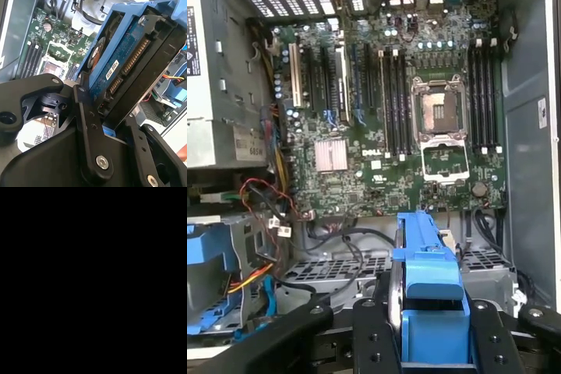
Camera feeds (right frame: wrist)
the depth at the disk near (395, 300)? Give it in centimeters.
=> 10.7
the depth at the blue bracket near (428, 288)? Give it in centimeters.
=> 9.9
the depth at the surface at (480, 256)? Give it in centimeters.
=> 43.0
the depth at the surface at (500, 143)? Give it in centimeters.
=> 44.1
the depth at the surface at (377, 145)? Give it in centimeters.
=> 45.5
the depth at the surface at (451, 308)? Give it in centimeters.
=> 10.2
